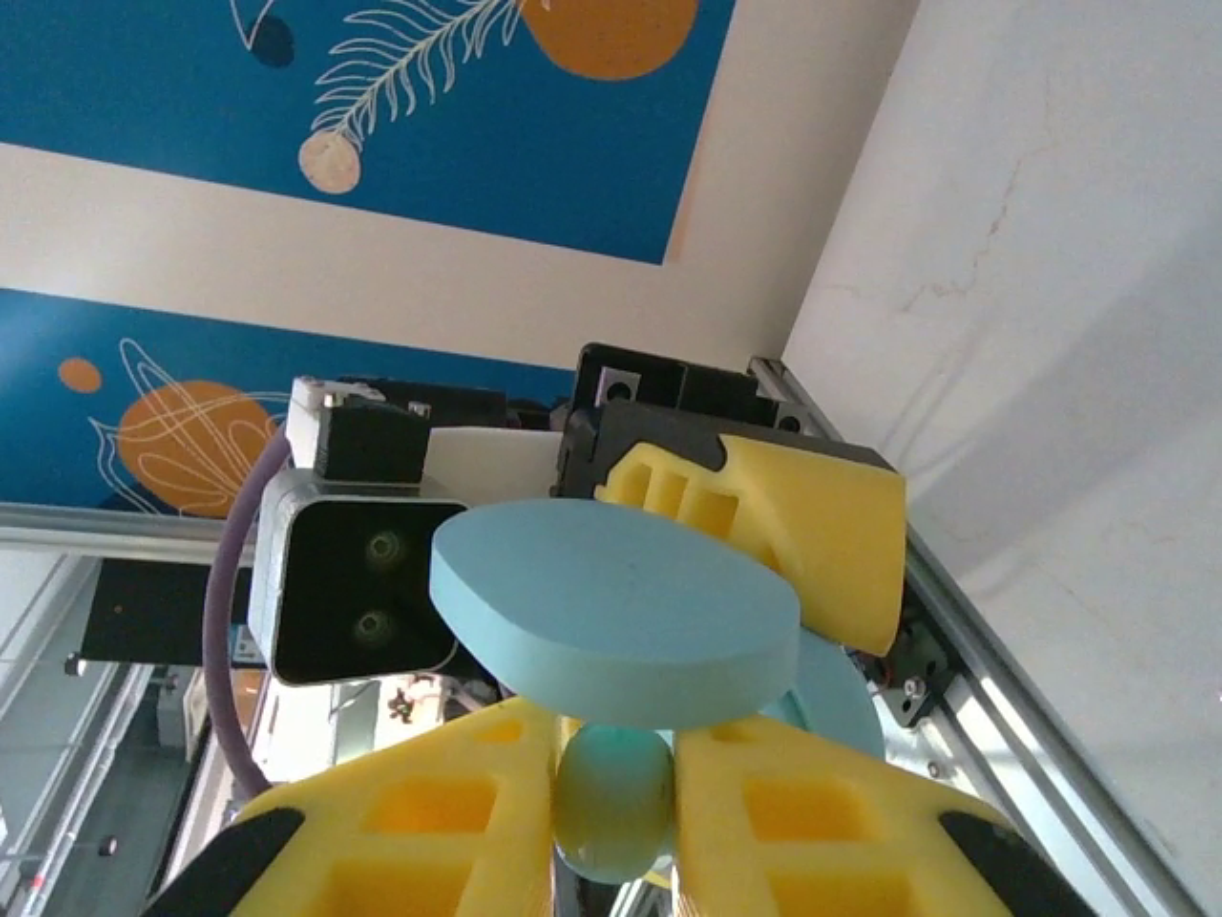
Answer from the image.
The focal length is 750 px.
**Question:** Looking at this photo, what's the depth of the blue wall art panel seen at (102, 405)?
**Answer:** The depth is 27.7 inches.

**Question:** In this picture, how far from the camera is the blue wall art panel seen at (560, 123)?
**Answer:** The camera is 25.1 inches from the blue wall art panel seen at (560, 123).

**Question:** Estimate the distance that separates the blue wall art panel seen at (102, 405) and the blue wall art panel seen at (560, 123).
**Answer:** It comes to 19.8 inches.

